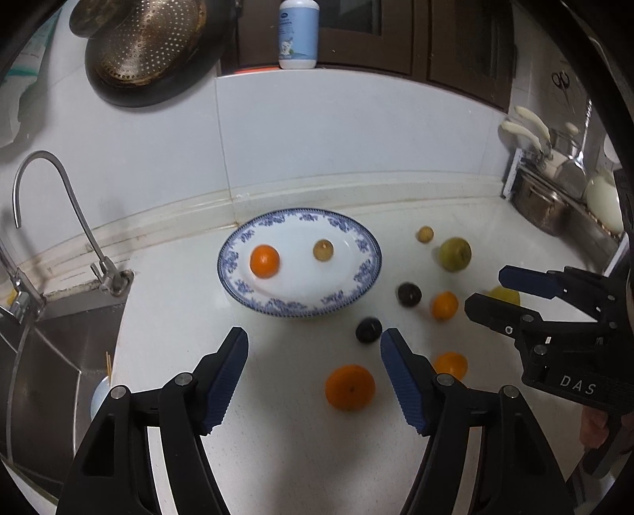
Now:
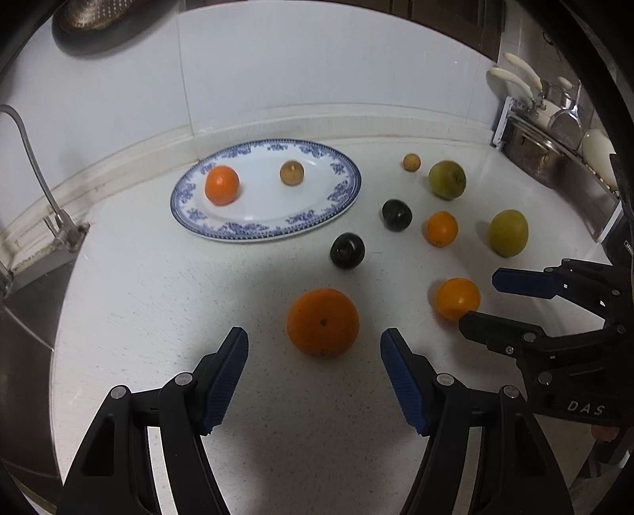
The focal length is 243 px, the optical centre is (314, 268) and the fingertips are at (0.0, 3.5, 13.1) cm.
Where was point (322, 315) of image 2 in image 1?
[351, 385]
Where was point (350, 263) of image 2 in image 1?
[371, 339]
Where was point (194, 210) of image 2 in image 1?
[241, 282]
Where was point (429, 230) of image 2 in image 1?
[434, 308]
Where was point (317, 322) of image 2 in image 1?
[347, 389]
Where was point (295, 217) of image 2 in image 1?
[328, 297]
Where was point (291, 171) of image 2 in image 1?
[322, 249]
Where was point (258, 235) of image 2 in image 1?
[300, 314]
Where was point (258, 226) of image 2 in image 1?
[298, 305]
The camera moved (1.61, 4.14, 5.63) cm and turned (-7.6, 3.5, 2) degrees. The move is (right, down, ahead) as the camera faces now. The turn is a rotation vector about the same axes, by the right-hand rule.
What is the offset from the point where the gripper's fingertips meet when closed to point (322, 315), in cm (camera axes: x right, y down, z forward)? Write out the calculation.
In image 1: (351, 385)
Lens distortion: too large to triangulate
Estimated depth ≈ 12.5 cm
Right of the camera = (x − centre x) × depth ÷ focal length = (322 − 314) × 12.5 ÷ 243 = 0.4 cm
Down from the camera = (y − centre y) × depth ÷ focal length = (315 − 268) × 12.5 ÷ 243 = 2.4 cm
Offset = (right, down, depth) − fingertips = (0.4, 2.4, 12.5) − (0.0, 3.5, 13.1) = (0.4, -1.1, -0.6) cm
If I closed now, would that point be between the fingertips? maybe
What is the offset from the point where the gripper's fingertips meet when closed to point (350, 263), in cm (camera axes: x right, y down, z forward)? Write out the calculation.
In image 1: (371, 339)
Lens distortion: too large to triangulate
Estimated depth ≈ 17.5 cm
Right of the camera = (x − centre x) × depth ÷ focal length = (350 − 314) × 17.5 ÷ 243 = 2.6 cm
Down from the camera = (y − centre y) × depth ÷ focal length = (263 − 268) × 17.5 ÷ 243 = -0.4 cm
Offset = (right, down, depth) − fingertips = (2.6, -0.4, 17.5) − (0.0, 3.5, 13.1) = (2.6, -3.9, 4.4) cm
If I closed now, would that point be between the fingertips? no
